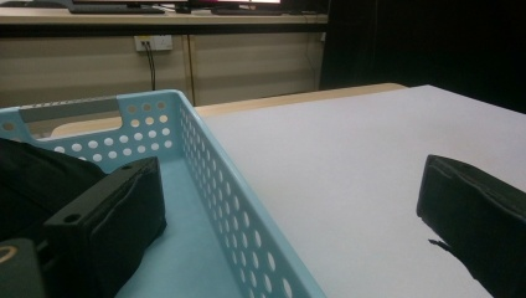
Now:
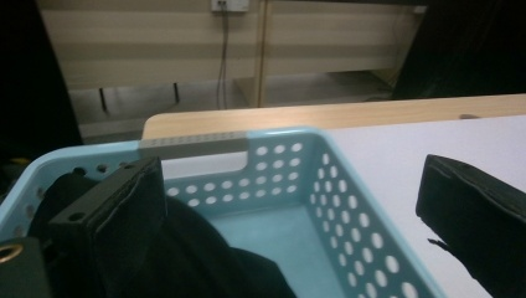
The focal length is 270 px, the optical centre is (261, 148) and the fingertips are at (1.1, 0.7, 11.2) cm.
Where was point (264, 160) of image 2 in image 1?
[136, 118]
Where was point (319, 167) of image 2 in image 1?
[181, 118]
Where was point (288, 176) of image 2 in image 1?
[162, 132]
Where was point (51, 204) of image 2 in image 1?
out of view
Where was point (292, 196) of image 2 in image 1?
[171, 151]
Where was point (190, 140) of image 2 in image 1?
[67, 102]
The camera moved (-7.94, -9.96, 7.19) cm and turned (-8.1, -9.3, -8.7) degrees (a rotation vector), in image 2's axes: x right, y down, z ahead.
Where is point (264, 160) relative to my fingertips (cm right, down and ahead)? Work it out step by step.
In image 1: (136, 118)
Lens distortion: small
With the camera's turn undone = (136, 118) rotated by (8.1, 9.3, 8.7) degrees = (191, 66)
Parallax in y = 66 − 160 = -94 px
Pixels from centre = 66 − 148 = -82 px
Depth = (focal length × move down − pixels from centre × move ahead) / parallax = (270 × (-9.96) − (-82) × 7.19) / (-94) = (-2689.2 − (-589.58)) / (-94) = -2099.62 / (-94) = 22.3 cm
Right of the camera = (x − centre x) × depth / focal length = (264 − 261) × 22.3 / 270 = 0.2 cm
Down from the camera = (y − centre y) × depth / focal length = (160 − 148) × 22.3 / 270 = 1.0 cm
Offset = (right, down, depth) − fingertips = (0.2, 1.0, 22.3) − (1.1, 0.7, 11.2) = (-0.9, 0.3, 11.1) cm
Between the fingers? no
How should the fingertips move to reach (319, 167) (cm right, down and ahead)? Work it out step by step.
In image 1: (181, 118)
Lens distortion: small
With the camera's turn undone = (181, 118) rotated by (8.1, 9.3, 8.7) degrees = (233, 72)
Parallax in y = 72 − 167 = -95 px
Pixels from centre = 72 − 148 = -76 px
Depth = (focal length × move down − pixels from centre × move ahead) / parallax = (270 × (-9.96) − (-76) × 7.19) / (-95) = (-2689.2 − (-546.44)) / (-95) = -2142.76 / (-95) = 22.6 cm
Right of the camera = (x − centre x) × depth / focal length = (319 − 261) × 22.6 / 270 = 4.9 cm
Down from the camera = (y − centre y) × depth / focal length = (167 − 148) × 22.6 / 270 = 1.6 cm
Offset = (right, down, depth) − fingertips = (4.9, 1.6, 22.6) − (1.1, 0.7, 11.2) = (3.8, 0.9, 11.4) cm
Between the fingers? no
